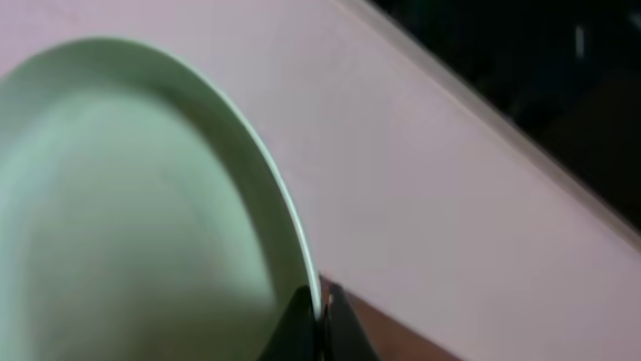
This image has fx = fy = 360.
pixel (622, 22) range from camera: 47.6 cm
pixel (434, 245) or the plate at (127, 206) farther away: Pixel (434, 245)
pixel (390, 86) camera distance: 47.6 cm
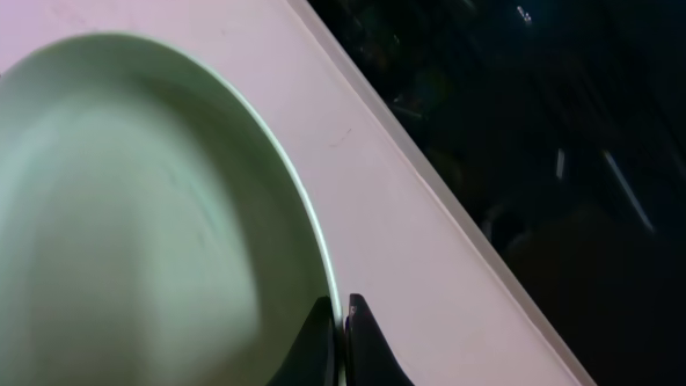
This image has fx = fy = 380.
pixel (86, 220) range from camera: 12.8 cm
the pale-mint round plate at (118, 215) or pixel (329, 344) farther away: The pale-mint round plate at (118, 215)
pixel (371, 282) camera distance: 57.5 cm
